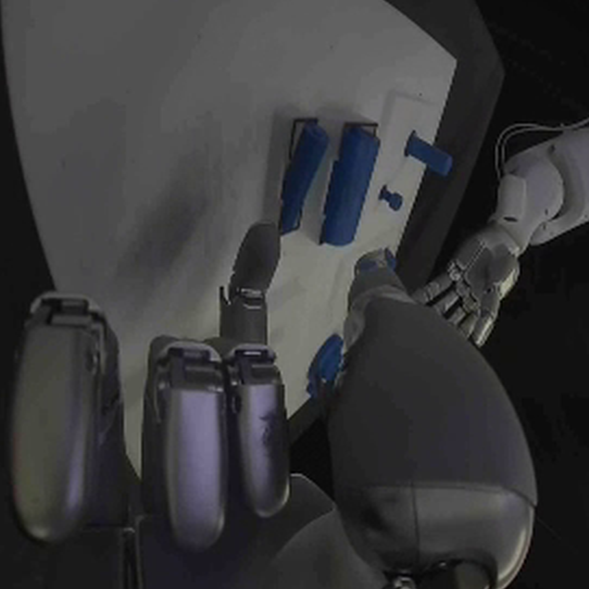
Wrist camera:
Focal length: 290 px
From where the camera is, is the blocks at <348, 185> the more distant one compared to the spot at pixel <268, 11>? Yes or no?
Yes.
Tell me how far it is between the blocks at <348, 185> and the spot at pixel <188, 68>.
About 110 millimeters.
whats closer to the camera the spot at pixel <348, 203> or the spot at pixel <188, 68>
The spot at pixel <188, 68>.
